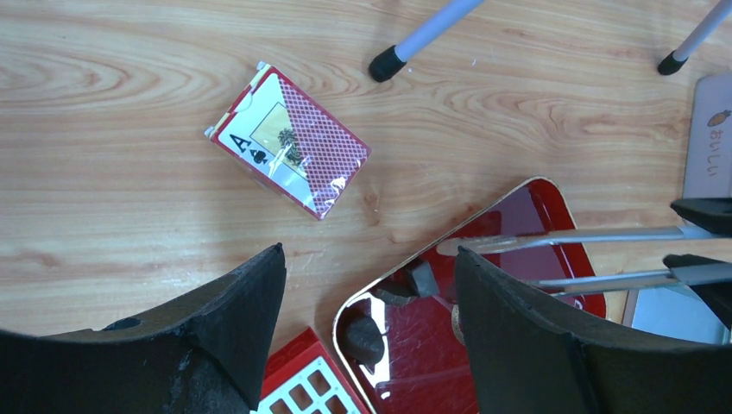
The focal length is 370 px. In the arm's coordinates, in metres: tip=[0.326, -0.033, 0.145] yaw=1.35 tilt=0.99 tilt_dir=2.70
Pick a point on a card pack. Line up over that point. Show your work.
Card pack: at (294, 155)
Going straight down, the gripper lands at: (310, 244)
Error right in the picture ≈ -0.017 m
Error up in the picture ≈ 0.061 m
Picture right, in the arm's axes = (cos(yaw), sin(yaw)) = (cos(1.35), sin(1.35)) = (0.219, 0.976)
Picture up, in the arm's axes = (-sin(yaw), cos(yaw)) = (-0.976, 0.219)
Move = error right × picture right + error up × picture up = -0.017 × (0.219, 0.976) + 0.061 × (-0.976, 0.219) = (-0.063, -0.003) m
New position = tip + move = (0.326, -0.033) + (-0.063, -0.003) = (0.263, -0.036) m
Distance to move = √((-0.063)² + (-0.003)²) = 0.063 m
Lined up already (within 0.02 m)? 0.063 ≥ 0.02, so no
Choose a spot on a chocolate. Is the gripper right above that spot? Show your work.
Chocolate: at (422, 278)
Going straight down, the gripper lands at: (310, 244)
Error right in the picture ≈ 0.081 m
Error up in the picture ≈ -0.024 m
Picture right, in the arm's axes = (cos(yaw), sin(yaw)) = (cos(1.35), sin(1.35)) = (0.219, 0.976)
Picture up, in the arm's axes = (-sin(yaw), cos(yaw)) = (-0.976, 0.219)
Move = error right × picture right + error up × picture up = 0.081 × (0.219, 0.976) + (-0.024) × (-0.976, 0.219) = (0.041, 0.074) m
New position = tip + move = (0.326, -0.033) + (0.041, 0.074) = (0.367, 0.041) m
Distance to move = √(0.041² + 0.074²) = 0.085 m
Lined up (within 0.02 m)? 0.085 ≥ 0.02, so no
